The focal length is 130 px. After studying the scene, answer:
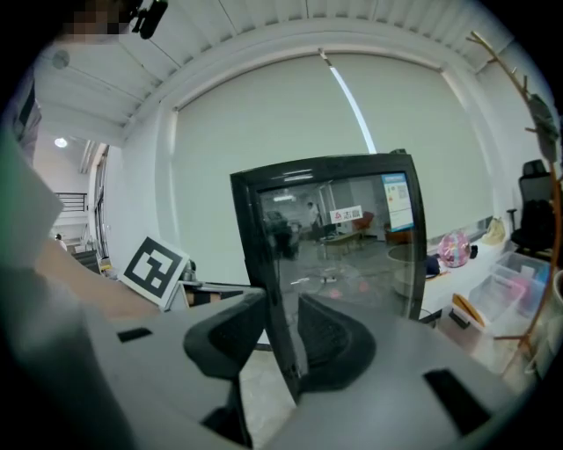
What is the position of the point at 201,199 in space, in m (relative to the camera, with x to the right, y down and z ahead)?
(-0.699, -0.238, 1.035)

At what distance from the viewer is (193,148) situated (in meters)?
1.027

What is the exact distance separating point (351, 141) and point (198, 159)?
4.196 ft

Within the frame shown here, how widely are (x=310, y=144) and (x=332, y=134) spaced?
177 millimetres

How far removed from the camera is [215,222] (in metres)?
1.024

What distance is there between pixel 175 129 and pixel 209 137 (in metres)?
0.654

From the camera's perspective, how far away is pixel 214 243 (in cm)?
104.1

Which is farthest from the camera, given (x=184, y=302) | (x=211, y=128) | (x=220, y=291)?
(x=211, y=128)

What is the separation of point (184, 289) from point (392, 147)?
4.185ft

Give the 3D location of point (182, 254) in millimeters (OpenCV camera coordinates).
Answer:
(-110, 31, 125)

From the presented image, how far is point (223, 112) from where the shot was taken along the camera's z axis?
94.1 centimetres

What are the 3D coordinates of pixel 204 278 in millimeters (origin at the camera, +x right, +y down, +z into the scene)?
(-738, 489, 1104)

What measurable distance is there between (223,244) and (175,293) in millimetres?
995

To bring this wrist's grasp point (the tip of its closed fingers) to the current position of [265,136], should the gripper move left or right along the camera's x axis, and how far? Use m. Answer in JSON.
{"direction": "left", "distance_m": 0.125}

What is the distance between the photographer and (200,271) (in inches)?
43.52

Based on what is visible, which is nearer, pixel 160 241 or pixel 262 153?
pixel 160 241

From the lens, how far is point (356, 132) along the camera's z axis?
0.767 metres

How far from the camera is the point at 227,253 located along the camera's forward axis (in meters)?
1.024

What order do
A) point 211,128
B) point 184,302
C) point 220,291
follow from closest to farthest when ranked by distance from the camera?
1. point 184,302
2. point 220,291
3. point 211,128

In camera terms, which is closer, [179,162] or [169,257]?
[169,257]

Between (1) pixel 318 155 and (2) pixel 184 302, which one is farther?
(1) pixel 318 155

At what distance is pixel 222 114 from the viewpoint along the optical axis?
94.6 centimetres

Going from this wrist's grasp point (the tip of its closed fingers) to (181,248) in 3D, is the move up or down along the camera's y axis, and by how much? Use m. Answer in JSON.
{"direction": "down", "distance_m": 0.164}

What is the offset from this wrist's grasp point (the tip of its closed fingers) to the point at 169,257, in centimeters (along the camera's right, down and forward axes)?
(-11.4, -1.9, 0.9)

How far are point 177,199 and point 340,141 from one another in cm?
151.9

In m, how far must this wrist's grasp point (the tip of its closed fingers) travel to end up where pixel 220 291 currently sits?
0.088

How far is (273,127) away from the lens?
87.6 cm
